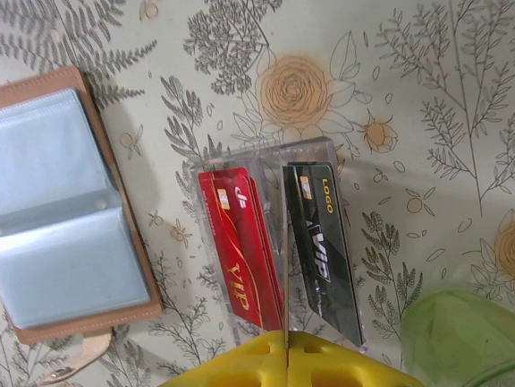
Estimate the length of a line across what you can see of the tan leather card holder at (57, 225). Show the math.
Physical size ≈ 17.3 cm
Edges: (9, 85), (99, 357)
Apparent size = √((99 - 9)² + (357 - 85)²) = 287 px
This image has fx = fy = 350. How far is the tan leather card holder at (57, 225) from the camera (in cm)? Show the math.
Depth = focal length · physical size / apparent size = 350 · 17.3 / 287 = 21.1 cm
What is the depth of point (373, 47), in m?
0.193
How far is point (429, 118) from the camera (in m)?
0.200
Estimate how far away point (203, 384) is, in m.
0.065
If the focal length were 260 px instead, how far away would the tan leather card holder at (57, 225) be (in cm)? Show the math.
Depth = focal length · physical size / apparent size = 260 · 17.3 / 287 = 15.7 cm
